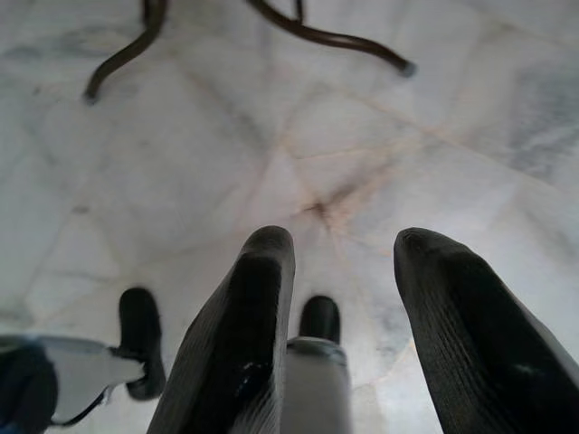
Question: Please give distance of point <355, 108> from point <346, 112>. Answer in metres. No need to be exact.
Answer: 0.02 m

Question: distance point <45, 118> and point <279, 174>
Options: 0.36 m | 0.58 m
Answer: 0.58 m

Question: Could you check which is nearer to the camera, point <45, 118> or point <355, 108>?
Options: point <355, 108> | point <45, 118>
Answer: point <355, 108>

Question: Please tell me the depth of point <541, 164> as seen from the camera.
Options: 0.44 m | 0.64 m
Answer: 0.64 m

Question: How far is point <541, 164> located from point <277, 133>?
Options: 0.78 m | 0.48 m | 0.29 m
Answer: 0.48 m

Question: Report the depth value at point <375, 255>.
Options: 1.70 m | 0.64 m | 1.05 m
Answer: 0.64 m

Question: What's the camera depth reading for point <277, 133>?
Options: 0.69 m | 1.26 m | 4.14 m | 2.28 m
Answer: 0.69 m

